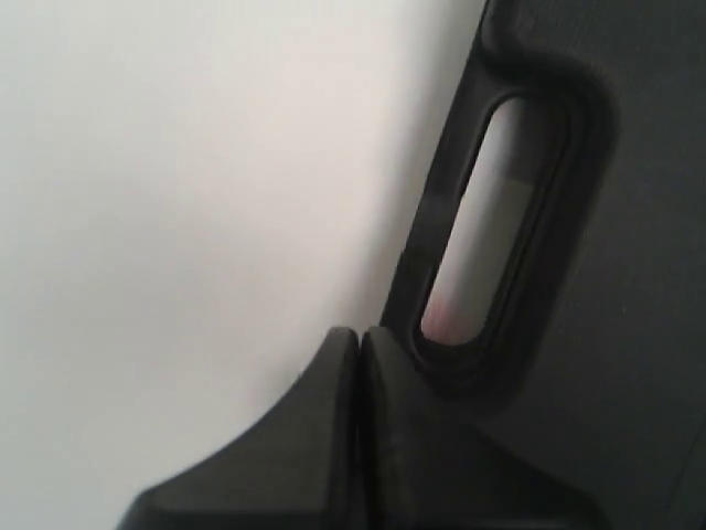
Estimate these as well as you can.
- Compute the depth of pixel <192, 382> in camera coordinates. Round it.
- 25 centimetres
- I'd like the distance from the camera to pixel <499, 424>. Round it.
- 17 centimetres
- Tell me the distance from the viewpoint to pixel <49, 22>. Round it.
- 23 centimetres
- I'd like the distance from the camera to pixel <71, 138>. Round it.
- 24 centimetres
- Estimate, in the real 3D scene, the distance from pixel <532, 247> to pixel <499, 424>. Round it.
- 6 centimetres
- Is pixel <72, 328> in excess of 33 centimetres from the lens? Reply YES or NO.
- NO
